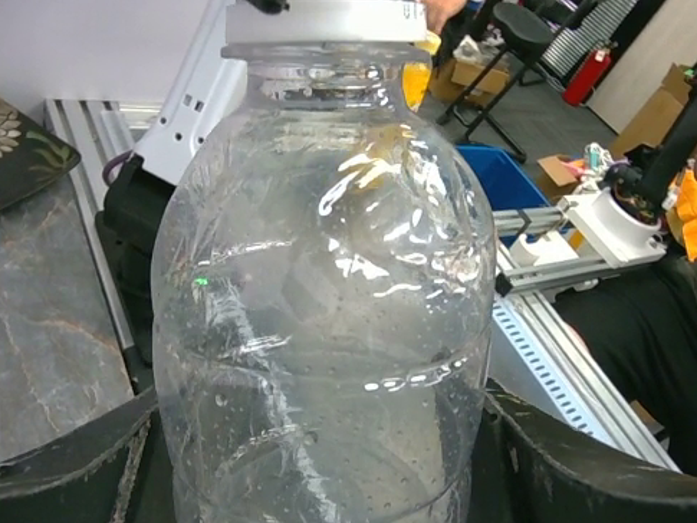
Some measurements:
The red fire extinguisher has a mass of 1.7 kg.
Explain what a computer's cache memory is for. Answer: Cache memory keeps frequently used data close to the processor so that it can be accessed faster.
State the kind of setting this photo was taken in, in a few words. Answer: A cluttered indoor workshop or lab
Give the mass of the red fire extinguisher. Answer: 1.7 kg
What is the distance between the camera and the point near x=326, y=345? In inches, please. Answer: The camera sees the point near x=326, y=345 at a depth of 2.9 inches.
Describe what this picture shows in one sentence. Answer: A large clear plastic container with a white lid is held between dark gripper fingers in a cluttered workspace with metal rails, boxes and a black stool in the background.
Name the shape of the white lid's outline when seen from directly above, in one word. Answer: Round
